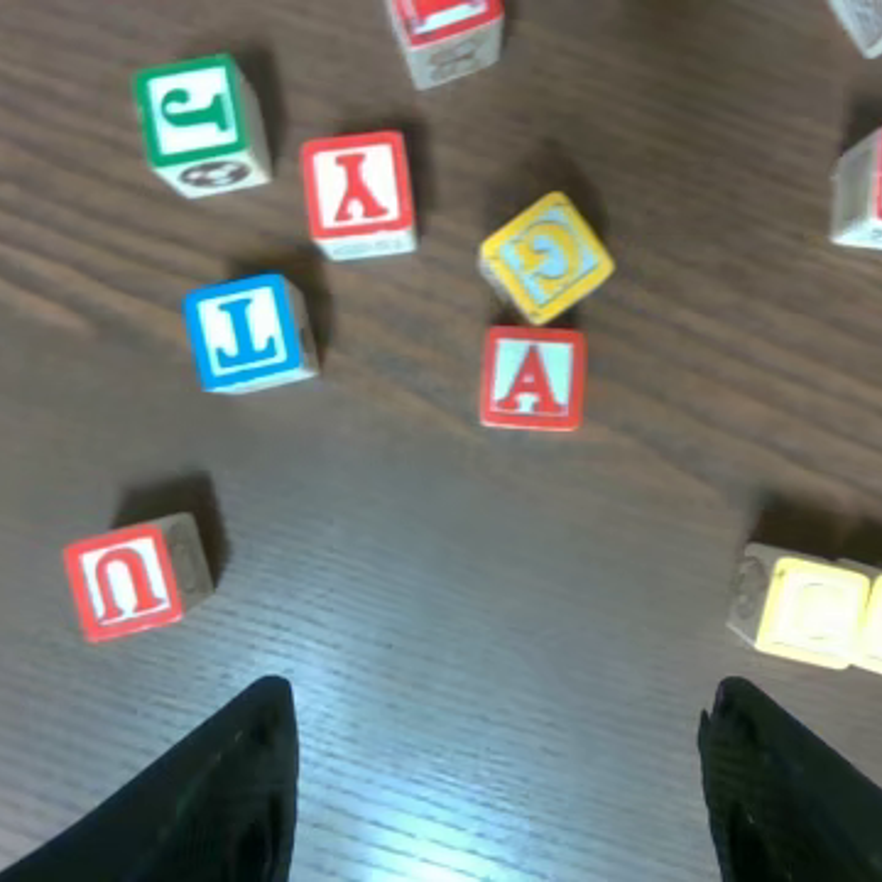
In 'from the camera, the red-lettered cube located at (x=356, y=167) is on the ___ of the yellow-topped cube located at (x=547, y=265)', which option is correct, right or left?
Answer:
left
Seen from the wrist camera, if the arm fetches the red-lettered cube located at (x=356, y=167) and brings it back to the gripper's starting point, is the trip out a move to the left?
Answer:
yes
